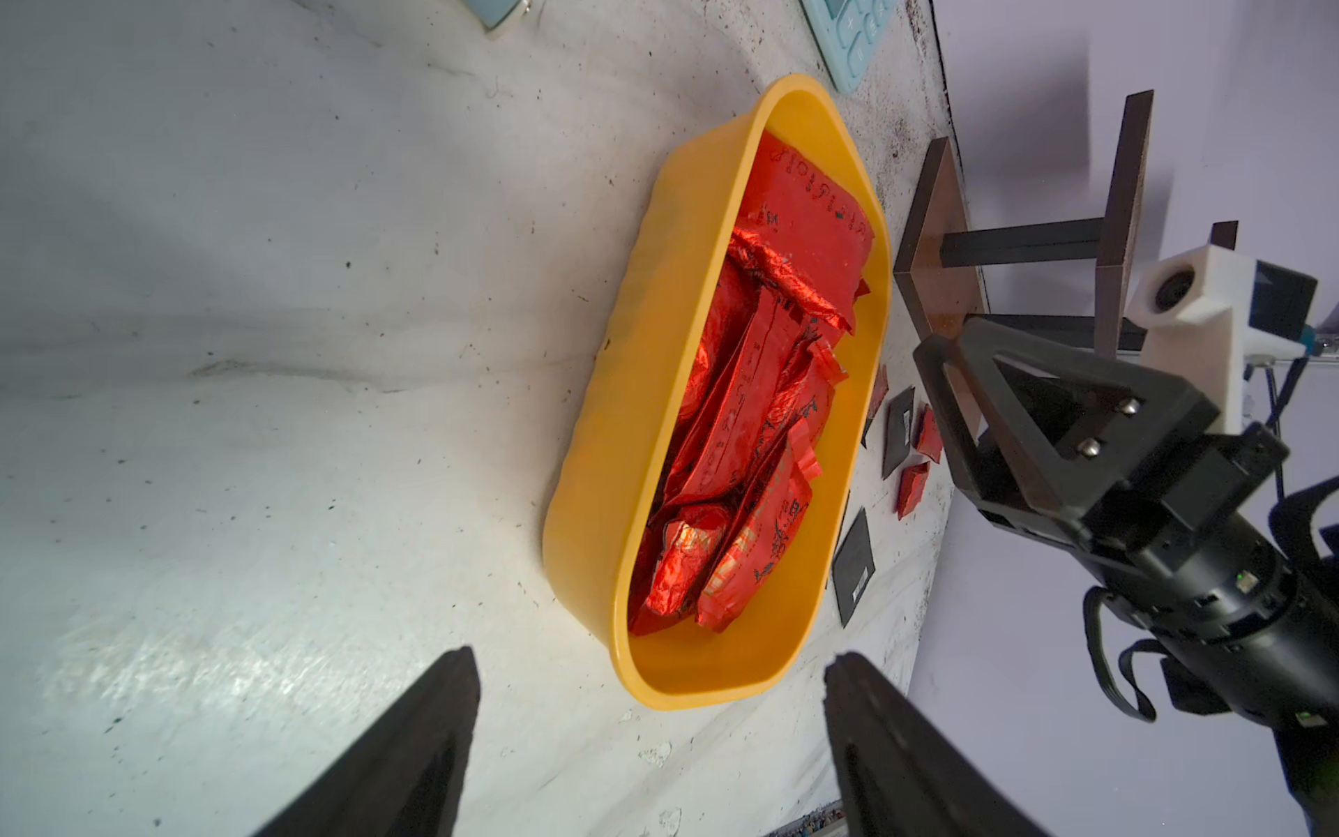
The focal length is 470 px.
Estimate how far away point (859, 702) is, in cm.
8.7
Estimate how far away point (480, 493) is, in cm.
18.1
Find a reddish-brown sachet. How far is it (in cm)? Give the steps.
Pixel: (778, 503)
Endpoints: (716, 631), (809, 433)
Size in pixels = √((809 - 716)² + (631 - 433)²) = 219 px
True size ≈ 10.9 cm
Distance from the camera = focal length · true size / size in pixels = 470 · 10.9 / 219 = 23.4 cm
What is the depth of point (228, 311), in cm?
12.4
